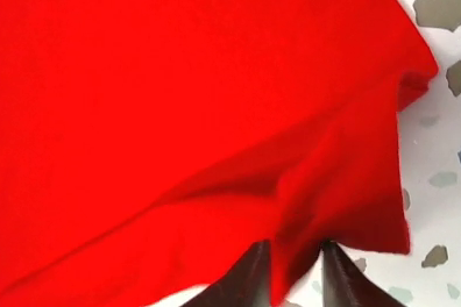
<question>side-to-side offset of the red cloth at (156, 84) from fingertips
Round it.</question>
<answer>7 centimeters left</answer>
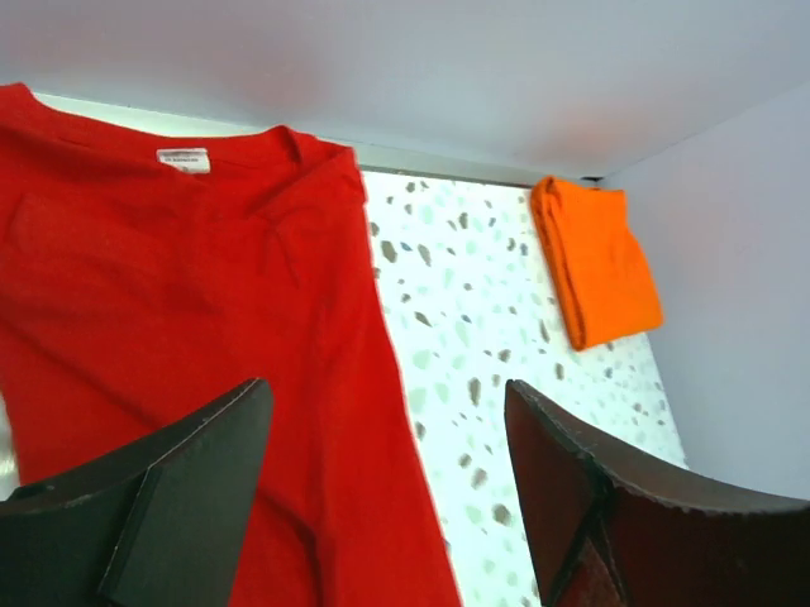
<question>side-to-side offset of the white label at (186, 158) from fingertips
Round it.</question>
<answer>13 centimeters left</answer>
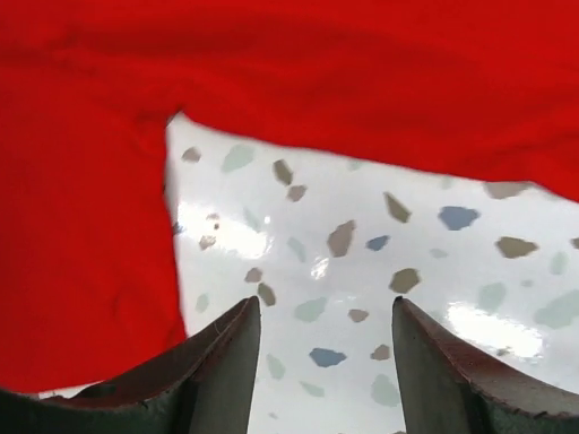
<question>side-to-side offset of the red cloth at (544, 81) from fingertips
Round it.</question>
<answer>10 centimeters right</answer>
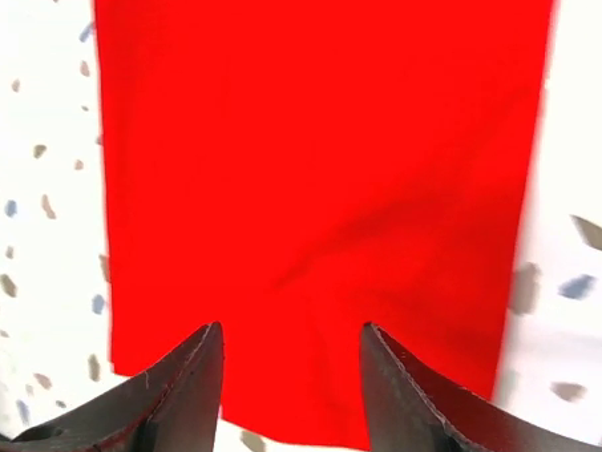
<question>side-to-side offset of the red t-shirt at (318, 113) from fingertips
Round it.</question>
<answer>1 centimeter right</answer>
